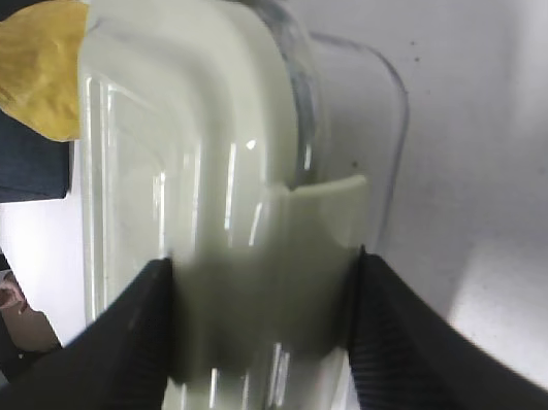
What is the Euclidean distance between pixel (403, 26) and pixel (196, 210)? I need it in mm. Around 89mm, point to point.
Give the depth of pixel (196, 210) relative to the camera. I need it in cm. Somewhere near 9cm.
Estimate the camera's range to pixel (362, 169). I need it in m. It's roughly 0.16m from the lens.
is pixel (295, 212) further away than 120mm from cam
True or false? False.
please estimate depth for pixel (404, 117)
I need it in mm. The camera is 148mm from pixel (404, 117).
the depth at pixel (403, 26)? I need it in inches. Approximately 6in.
